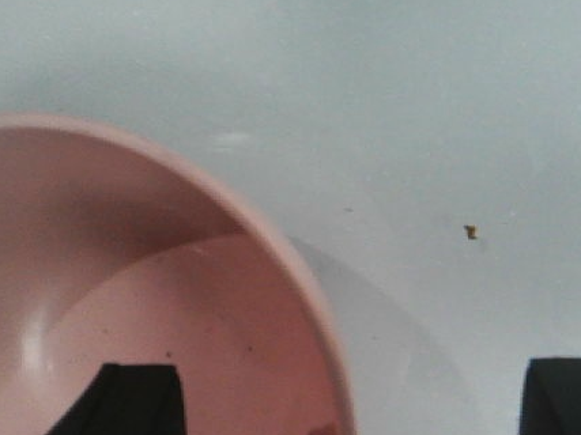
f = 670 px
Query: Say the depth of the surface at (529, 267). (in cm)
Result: about 17.4 cm
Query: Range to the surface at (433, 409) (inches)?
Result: about 7.2 in
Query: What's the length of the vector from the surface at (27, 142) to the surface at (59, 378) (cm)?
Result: about 7.3 cm
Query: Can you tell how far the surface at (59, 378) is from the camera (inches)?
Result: about 7.8 in
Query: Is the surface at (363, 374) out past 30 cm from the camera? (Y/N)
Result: N
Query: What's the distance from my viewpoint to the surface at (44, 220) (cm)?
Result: about 18.6 cm
